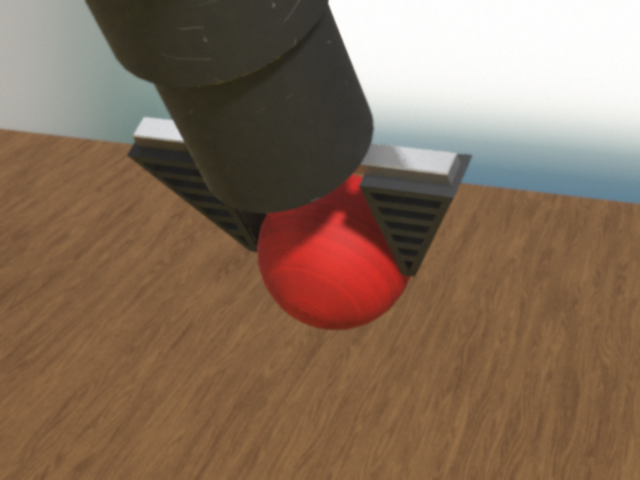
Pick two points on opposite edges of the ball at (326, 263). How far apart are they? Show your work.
Physical size ≈ 4.7 cm
Edges: (269, 291), (383, 236)
Apparent size = √((383 - 269)² + (291 - 236)²) = 127 px
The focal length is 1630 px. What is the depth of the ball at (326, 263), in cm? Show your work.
Distance from the camera = focal length × physical size / apparent size = 1630 × 4.7 / 127 = 60.3 cm
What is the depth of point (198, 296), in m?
3.588
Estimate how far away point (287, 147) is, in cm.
50.3
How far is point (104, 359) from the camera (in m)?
3.214
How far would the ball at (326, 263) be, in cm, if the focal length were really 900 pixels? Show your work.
Distance from the camera = focal length × physical size / apparent size = 900 × 4.7 / 127 = 33.3 cm
